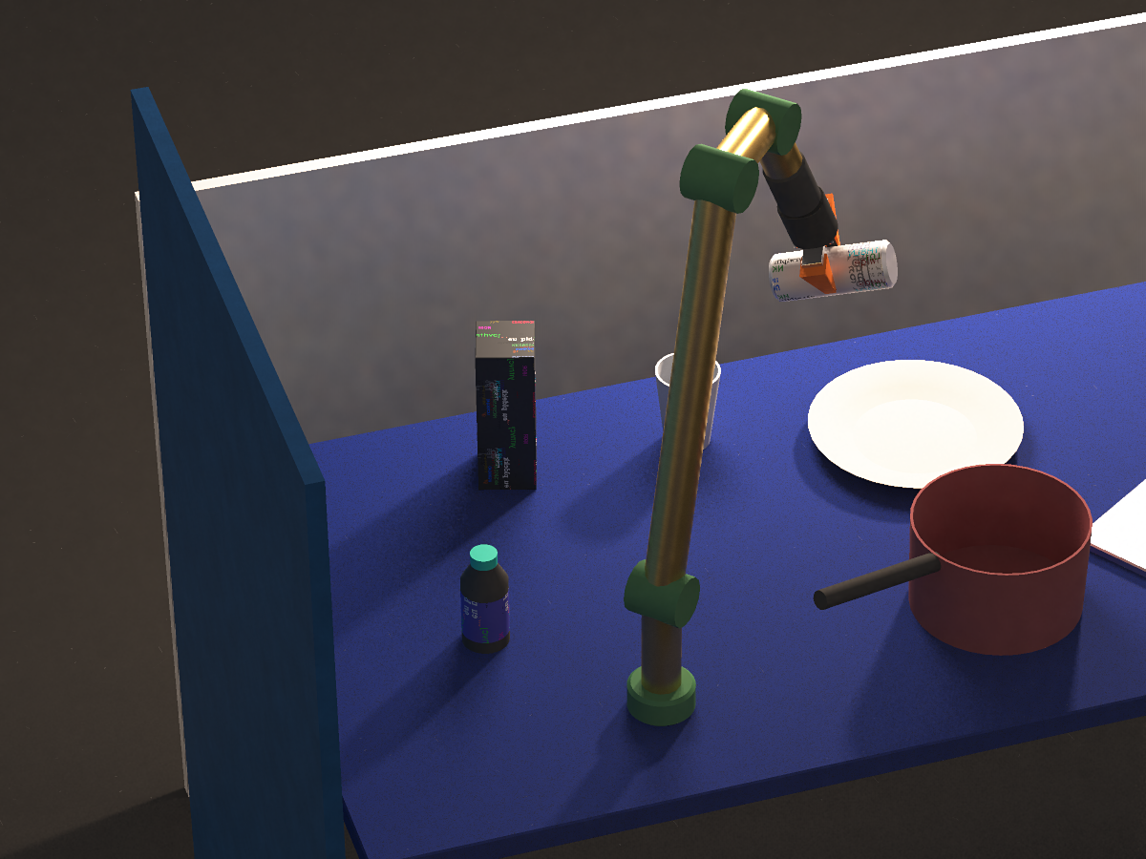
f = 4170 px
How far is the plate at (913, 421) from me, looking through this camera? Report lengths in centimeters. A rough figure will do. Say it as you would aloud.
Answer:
four hundred ninety-two centimetres
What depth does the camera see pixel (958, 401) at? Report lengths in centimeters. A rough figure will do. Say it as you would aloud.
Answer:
four hundred ninety-four centimetres
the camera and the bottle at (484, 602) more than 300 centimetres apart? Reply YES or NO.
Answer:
YES
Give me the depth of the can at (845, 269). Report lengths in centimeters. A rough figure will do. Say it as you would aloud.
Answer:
four hundred fifty-five centimetres
